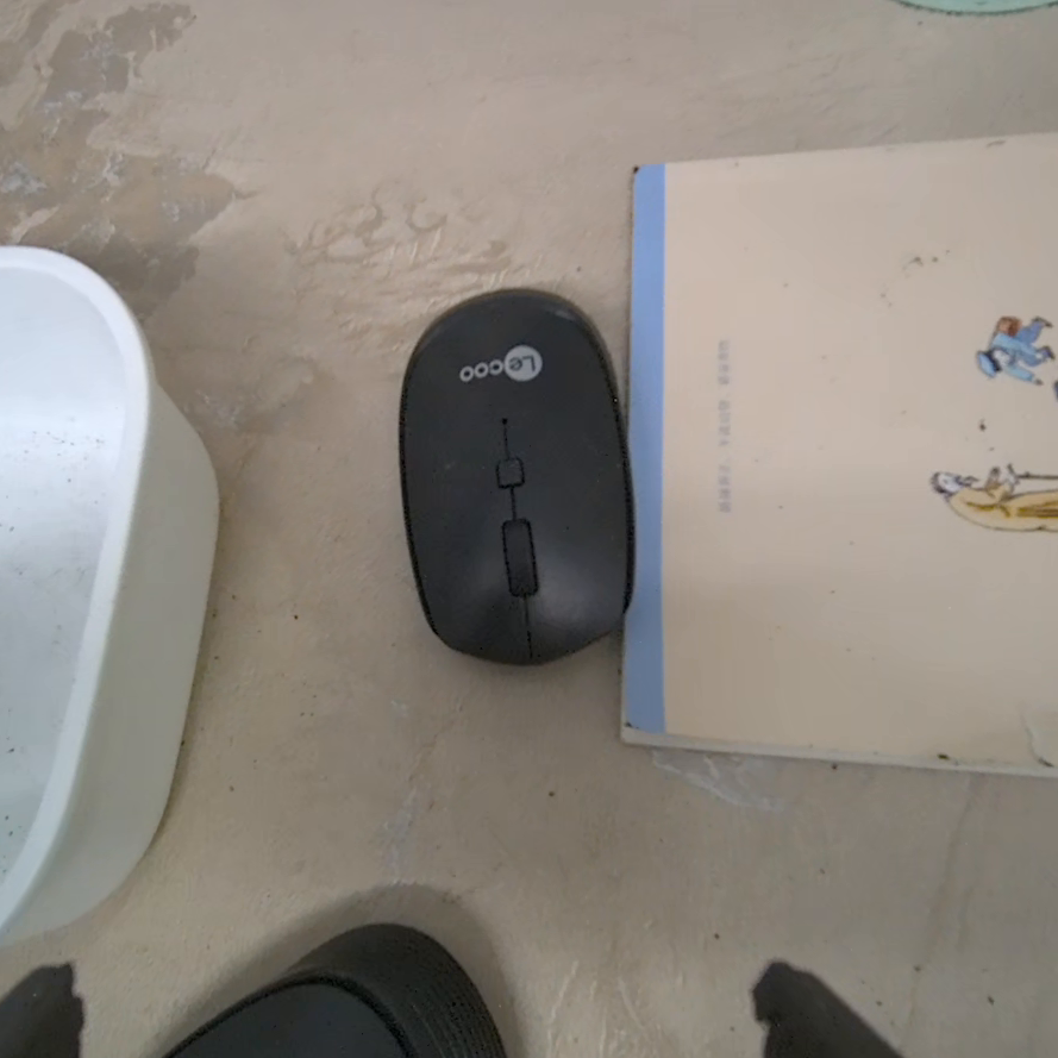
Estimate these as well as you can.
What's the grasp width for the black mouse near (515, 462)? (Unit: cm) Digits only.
5.7

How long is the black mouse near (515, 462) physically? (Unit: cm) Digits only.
9.1

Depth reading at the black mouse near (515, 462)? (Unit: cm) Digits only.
19.8

